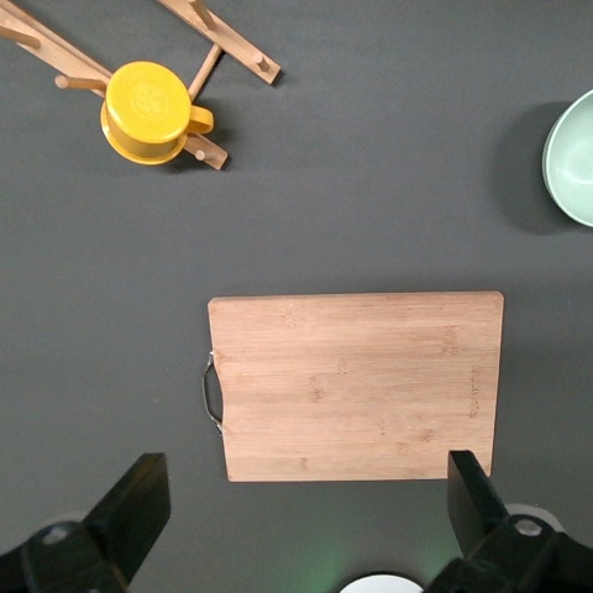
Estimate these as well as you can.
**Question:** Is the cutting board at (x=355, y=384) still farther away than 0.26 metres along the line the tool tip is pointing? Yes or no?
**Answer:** yes

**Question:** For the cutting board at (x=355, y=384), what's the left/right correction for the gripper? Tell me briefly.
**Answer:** Estimate: 0.028 metres right.

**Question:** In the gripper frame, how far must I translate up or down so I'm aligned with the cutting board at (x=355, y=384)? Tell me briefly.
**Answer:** It's 0.070 metres down.

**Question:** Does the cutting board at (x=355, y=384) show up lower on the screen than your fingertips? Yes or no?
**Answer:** No.

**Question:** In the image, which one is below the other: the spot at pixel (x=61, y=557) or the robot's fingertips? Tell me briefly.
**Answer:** The spot at pixel (x=61, y=557) appears below the robot's fingertips in the image.

